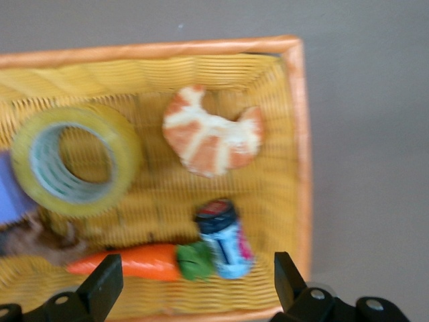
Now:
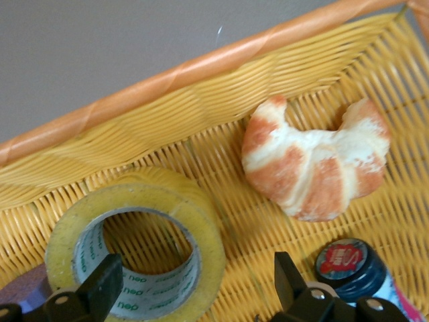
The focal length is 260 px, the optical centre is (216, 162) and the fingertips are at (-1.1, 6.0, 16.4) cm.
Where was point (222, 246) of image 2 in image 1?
[132, 170]
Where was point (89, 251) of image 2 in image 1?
[45, 148]
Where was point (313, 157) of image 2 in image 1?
[207, 132]
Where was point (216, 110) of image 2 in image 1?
[156, 81]
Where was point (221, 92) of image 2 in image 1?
[158, 70]
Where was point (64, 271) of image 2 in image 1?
[23, 152]
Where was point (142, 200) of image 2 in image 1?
[86, 122]
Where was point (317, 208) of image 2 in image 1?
[198, 165]
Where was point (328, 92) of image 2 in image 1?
[240, 95]
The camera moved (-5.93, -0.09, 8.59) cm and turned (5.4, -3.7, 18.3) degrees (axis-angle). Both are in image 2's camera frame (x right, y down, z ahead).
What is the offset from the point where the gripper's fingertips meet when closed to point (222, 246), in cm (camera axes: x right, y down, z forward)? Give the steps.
Match in image 1: (132, 170)
Lens distortion: small
Without the rotation = (132, 170) rotated by (-5.4, 3.7, -18.3) degrees = (160, 217)
Parallax in x = 160 - 222 = -62 px
Pixels from centre = 160 - 216 = -56 px
Depth = (focal length * move right - pixels from centre * move ahead) / parallax = (260 * (-5.93) - (-56) * 8.59) / (-62) = (-1541.8 - (-481.04)) / (-62) = -1060.76 / (-62) = 17.1 cm
Right of the camera = (x - centre x) * depth / focal length = (222 - 216) * 17.1 / 260 = 0.4 cm
Down from the camera = (y - centre y) * depth / focal length = (246 - 162) * 17.1 / 260 = 5.5 cm
From the fingertips = (right, down, depth) - fingertips = (0.4, 5.5, 17.1) - (-1.1, 6.0, 16.4) = (1.5, -0.5, 0.7) cm
Between the fingers? maybe
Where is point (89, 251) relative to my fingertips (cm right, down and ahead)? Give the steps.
Match in image 1: (45, 148)
Lens distortion: small
Without the rotation = (45, 148) rotated by (-5.4, 3.7, -18.3) degrees = (74, 222)
Parallax in y = 222 - 251 = -29 px
Pixels from centre = 222 - 162 = 60 px
Depth = (focal length * move down - pixels from centre * move ahead) / parallax = (260 * (-0.09) - 60 * 8.59) / (-29) = (-23.4 - 515.4) / (-29) = -538.8 / (-29) = 18.6 cm
Right of the camera = (x - centre x) * depth / focal length = (89 - 216) * 18.6 / 260 = -9.1 cm
Down from the camera = (y - centre y) * depth / focal length = (251 - 162) * 18.6 / 260 = 6.4 cm
From the fingertips = (right, down, depth) - fingertips = (-9.1, 6.4, 18.6) - (-1.1, 6.0, 16.4) = (-8.0, 0.4, 2.2) cm
Between the fingers? no
